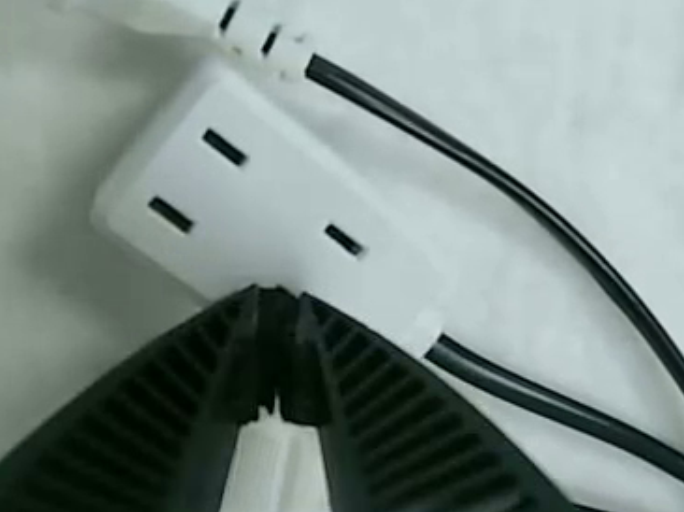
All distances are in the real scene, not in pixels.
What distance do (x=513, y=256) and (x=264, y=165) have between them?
0.182 feet

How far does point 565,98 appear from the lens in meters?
0.161

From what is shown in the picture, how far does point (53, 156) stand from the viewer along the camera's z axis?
5.34 inches

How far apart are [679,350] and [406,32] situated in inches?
3.41

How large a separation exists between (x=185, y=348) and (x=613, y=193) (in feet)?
0.307

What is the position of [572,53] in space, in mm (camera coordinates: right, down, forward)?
(44, -39, 161)

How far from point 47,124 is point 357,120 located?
54mm

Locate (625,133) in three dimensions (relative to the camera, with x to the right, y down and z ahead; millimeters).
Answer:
(56, -24, 166)

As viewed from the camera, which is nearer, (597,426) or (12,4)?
(12,4)

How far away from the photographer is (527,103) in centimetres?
15.9

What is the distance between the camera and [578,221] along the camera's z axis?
0.548 ft

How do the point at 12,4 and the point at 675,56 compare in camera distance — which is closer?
the point at 12,4

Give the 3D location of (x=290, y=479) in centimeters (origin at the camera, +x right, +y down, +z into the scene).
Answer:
(-0.9, 3.7, 14.2)

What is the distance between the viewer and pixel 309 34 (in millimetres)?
146

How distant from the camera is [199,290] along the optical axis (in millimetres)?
139

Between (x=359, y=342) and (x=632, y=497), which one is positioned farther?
(x=632, y=497)

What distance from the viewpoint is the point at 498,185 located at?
0.516 ft

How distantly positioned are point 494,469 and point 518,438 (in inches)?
3.10

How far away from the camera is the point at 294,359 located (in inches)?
4.91

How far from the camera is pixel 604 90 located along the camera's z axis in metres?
0.164

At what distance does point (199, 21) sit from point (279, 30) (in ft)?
0.047
